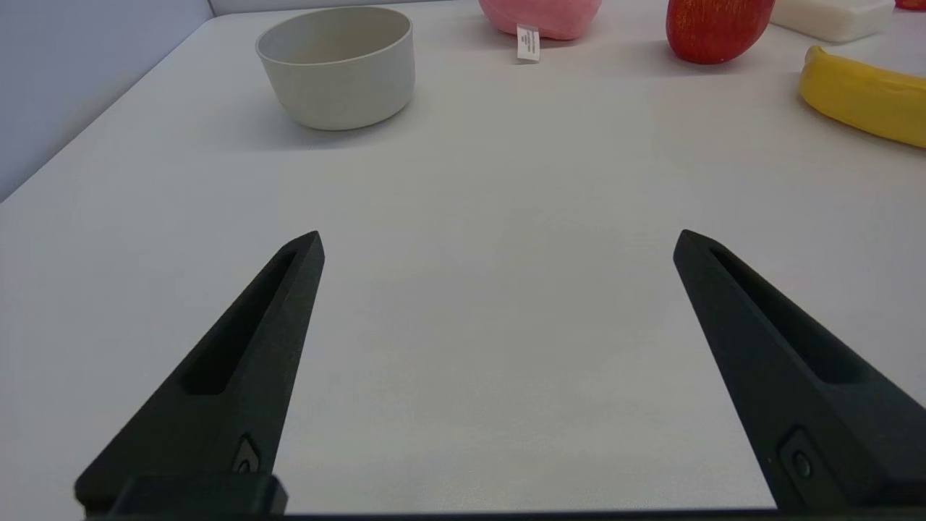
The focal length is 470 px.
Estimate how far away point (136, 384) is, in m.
0.206
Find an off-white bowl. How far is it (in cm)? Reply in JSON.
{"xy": [323, 89], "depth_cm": 30.5}
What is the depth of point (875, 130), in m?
0.294
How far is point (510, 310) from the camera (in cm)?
21.9
